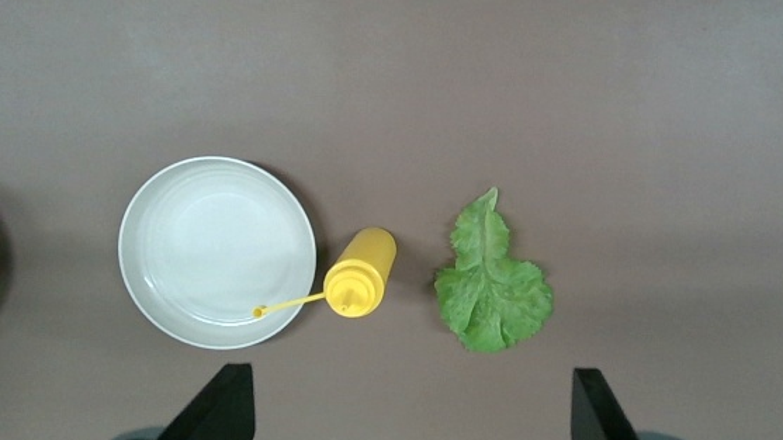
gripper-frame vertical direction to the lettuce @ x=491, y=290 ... down
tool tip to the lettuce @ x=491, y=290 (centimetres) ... 40
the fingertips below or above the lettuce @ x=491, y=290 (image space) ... below
